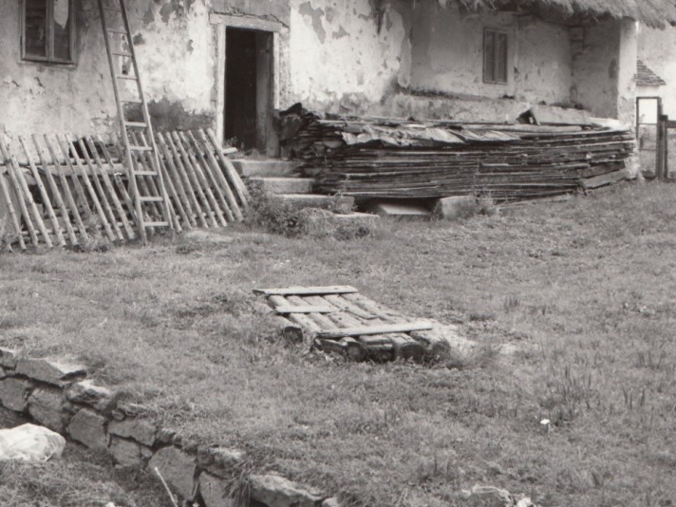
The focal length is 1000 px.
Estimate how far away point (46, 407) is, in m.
4.945
